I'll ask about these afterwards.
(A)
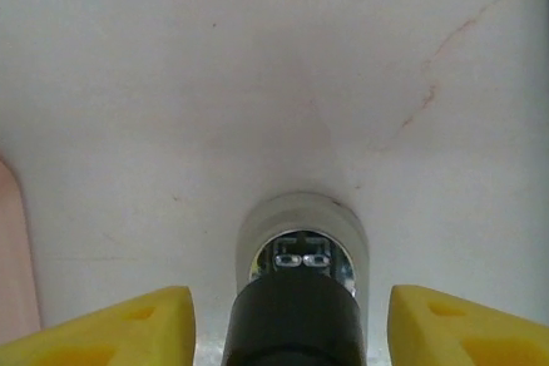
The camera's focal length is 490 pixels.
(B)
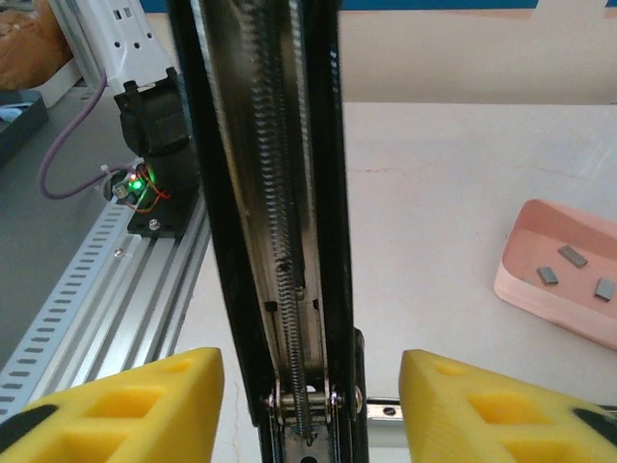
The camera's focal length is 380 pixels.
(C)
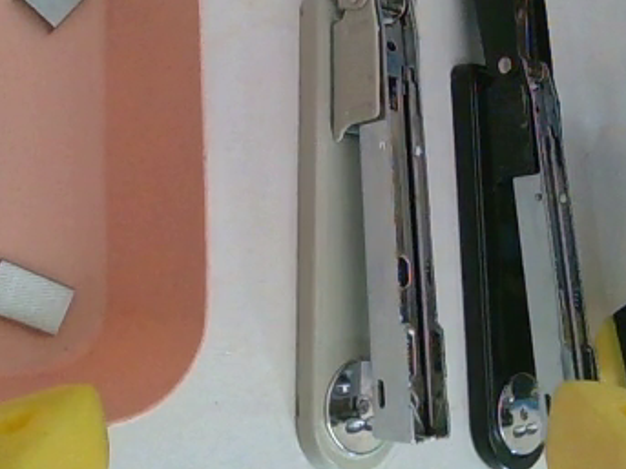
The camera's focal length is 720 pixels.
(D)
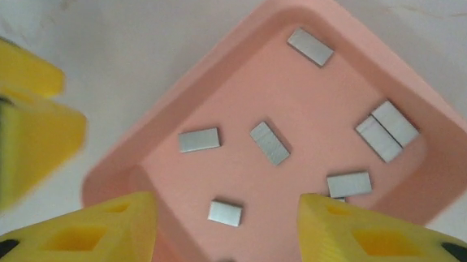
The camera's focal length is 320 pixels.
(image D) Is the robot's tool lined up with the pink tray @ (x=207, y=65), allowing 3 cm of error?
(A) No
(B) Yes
(B) Yes
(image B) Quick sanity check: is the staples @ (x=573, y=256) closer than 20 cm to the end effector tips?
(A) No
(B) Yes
(A) No
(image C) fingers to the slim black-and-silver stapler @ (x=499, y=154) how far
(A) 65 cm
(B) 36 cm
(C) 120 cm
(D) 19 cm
(D) 19 cm
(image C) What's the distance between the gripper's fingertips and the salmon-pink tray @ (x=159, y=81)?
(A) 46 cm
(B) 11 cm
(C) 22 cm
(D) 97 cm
(B) 11 cm
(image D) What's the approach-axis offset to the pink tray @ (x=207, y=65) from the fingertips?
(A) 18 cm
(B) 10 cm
(B) 10 cm
